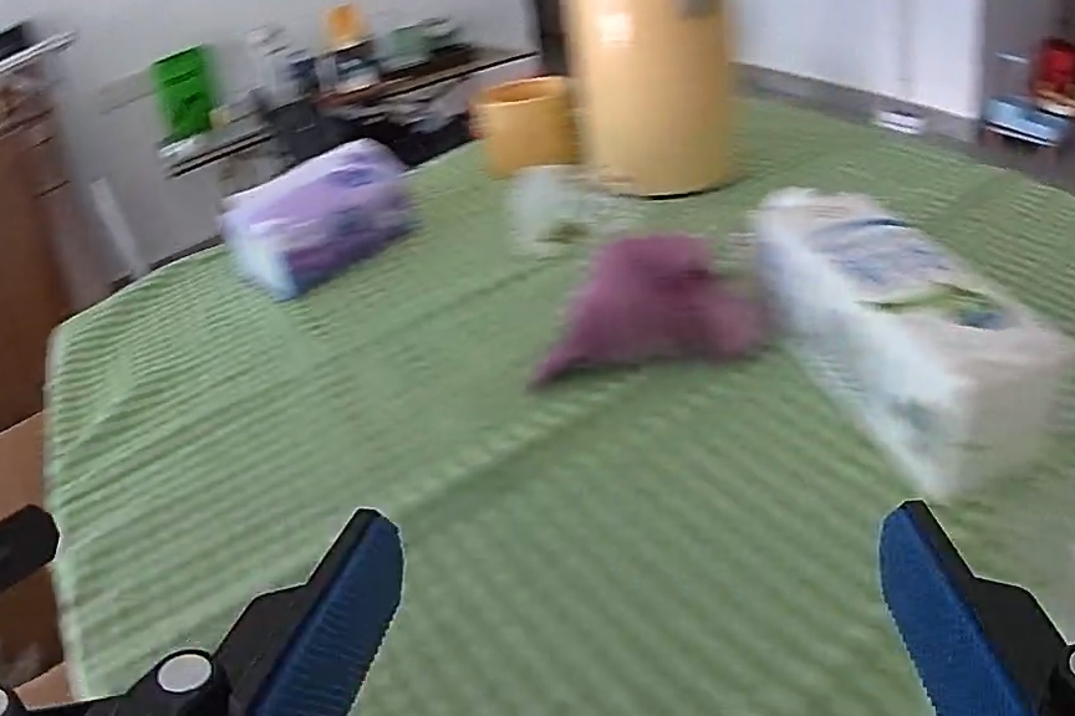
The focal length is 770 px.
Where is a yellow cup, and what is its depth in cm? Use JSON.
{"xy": [523, 122], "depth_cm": 70.5}
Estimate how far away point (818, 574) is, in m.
0.312
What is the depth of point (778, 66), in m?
3.391
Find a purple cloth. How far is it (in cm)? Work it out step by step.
Pixel: (648, 313)
Edge pixels: (634, 235), (652, 362)
Size in the image = √((652 - 634)² + (362 - 235)²) = 128 px
Actual size ≈ 7.3 cm
Depth = focal length · actual size / size in the image = 770 · 7.3 / 128 = 43.9 cm
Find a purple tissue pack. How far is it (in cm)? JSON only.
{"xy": [317, 216], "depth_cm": 56.5}
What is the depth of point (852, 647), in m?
0.278
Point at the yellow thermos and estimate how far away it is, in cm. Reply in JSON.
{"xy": [648, 21], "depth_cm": 57.8}
